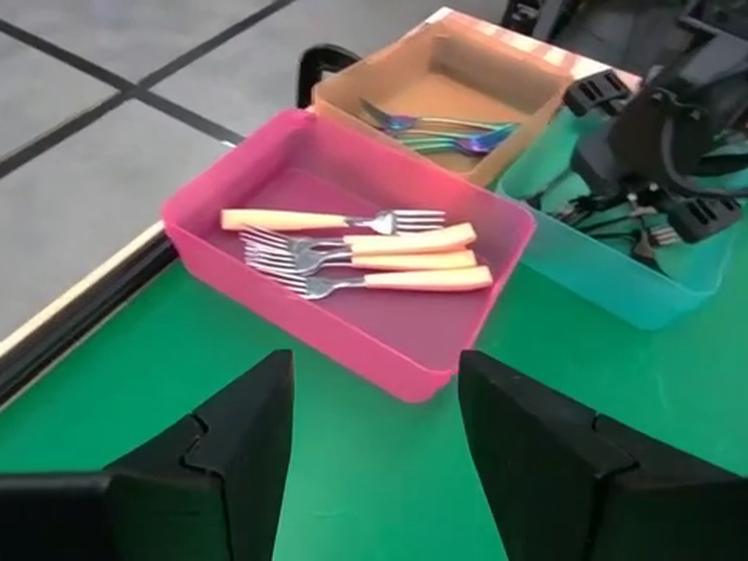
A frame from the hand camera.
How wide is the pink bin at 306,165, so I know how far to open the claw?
27 cm
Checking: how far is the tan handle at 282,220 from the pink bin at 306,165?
9 cm
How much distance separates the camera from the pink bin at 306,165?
52 cm
